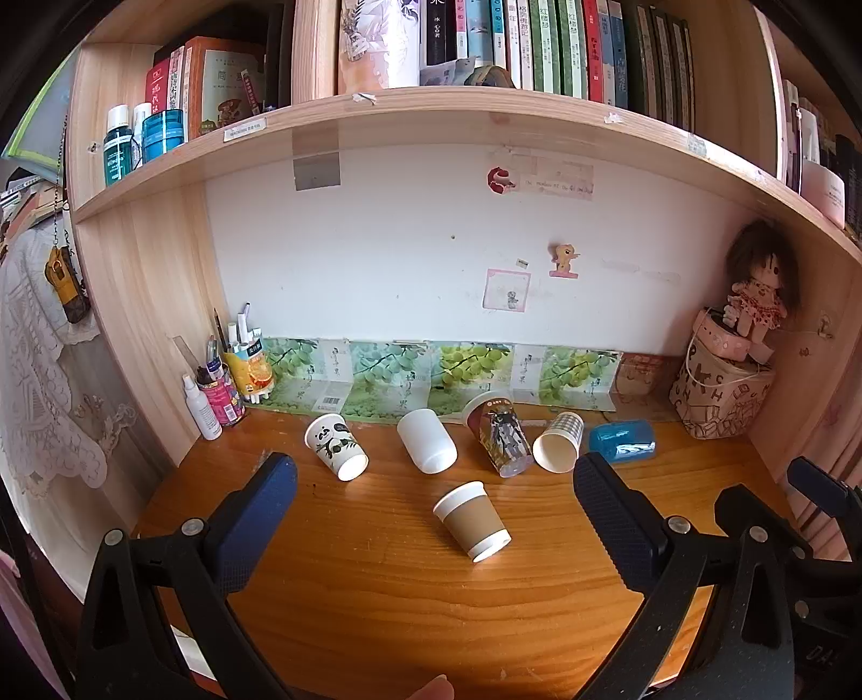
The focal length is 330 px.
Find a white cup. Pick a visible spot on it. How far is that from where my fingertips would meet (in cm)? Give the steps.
Where the fingertips would meet: at (431, 446), depth ≈ 13.1 cm
White cup: at (427, 440), depth ≈ 46.4 cm
Forward = object depth - fingertip depth = 46.4 - 13.1 = 33.3 cm
Right of the fingertips ≈ -0.6 cm
Down from the fingertips ≈ 8.0 cm
Straight-line distance = √(forward² + right² + down²) = √(33.3² + (-0.6)² + 8.0²) = 34.3 cm
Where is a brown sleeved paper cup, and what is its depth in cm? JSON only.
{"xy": [473, 521], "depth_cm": 34.6}
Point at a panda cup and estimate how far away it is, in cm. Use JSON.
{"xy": [335, 447], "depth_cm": 44.3}
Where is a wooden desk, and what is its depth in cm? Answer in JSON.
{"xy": [377, 593], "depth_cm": 31.5}
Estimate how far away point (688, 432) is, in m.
0.503
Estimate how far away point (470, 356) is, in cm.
60.7
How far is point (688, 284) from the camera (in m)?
0.474
